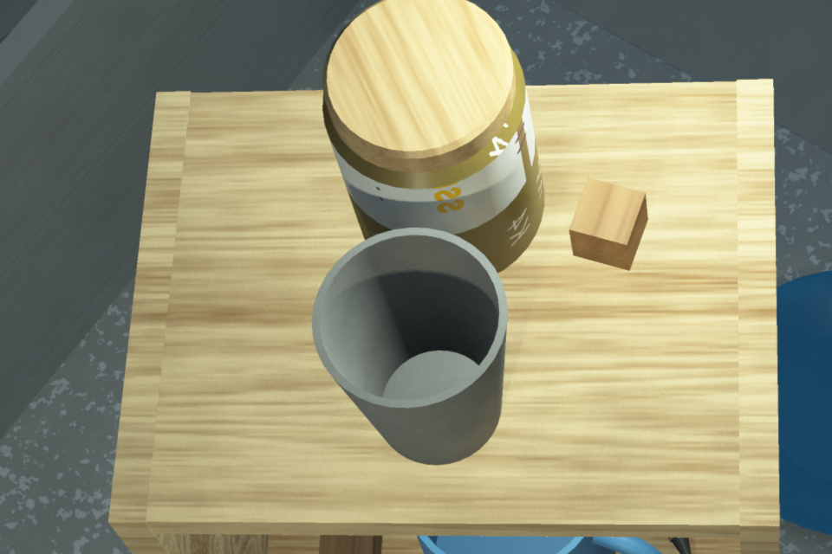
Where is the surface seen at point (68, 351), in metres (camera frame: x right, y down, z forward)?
(-0.255, 0.054, 1.719)

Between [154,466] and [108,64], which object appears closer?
[154,466]

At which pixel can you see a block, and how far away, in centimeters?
[608, 223], 91.0 centimeters

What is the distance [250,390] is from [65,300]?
0.77m

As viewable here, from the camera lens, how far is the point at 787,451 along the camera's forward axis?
1.61 m

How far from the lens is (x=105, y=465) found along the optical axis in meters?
1.68

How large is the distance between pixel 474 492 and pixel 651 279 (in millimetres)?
112

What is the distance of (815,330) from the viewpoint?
1646mm

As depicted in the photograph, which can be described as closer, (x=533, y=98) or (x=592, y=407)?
(x=592, y=407)

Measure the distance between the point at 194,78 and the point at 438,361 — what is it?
0.79 meters

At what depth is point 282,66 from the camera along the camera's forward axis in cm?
176.9

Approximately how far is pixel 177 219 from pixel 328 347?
0.14 m

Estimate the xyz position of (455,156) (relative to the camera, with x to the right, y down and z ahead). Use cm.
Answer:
(1.4, -4.3, 84.0)

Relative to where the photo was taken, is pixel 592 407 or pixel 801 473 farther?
pixel 801 473

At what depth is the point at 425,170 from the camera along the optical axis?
2.768ft

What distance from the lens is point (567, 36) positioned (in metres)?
1.78

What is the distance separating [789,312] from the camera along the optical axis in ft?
5.40

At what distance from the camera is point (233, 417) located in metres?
0.92
